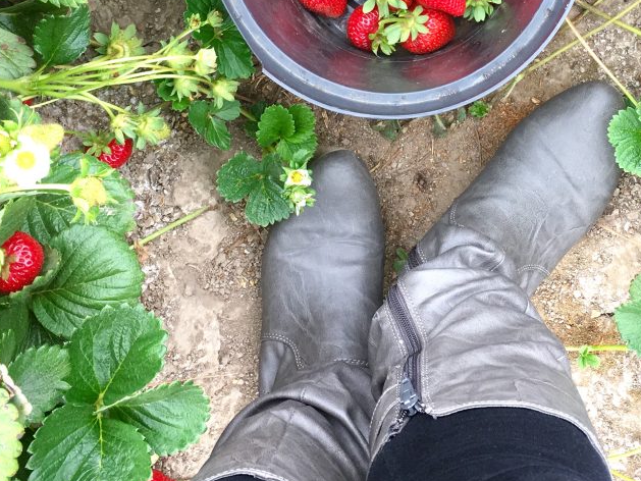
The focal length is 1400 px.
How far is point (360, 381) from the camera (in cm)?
107.9
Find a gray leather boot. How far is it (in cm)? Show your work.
Pixel: (496, 277)
Edge pixels: (374, 456), (596, 83)
Size in pixels = sqrt((596 - 374)**2 + (456 - 83)**2) = 434 px
True size ~ 31.8 cm
Depth = focal length * true size / size in pixels = 1400 * 31.8 / 434 = 102.6 cm
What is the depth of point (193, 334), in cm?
110.3
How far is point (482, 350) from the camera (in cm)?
94.7
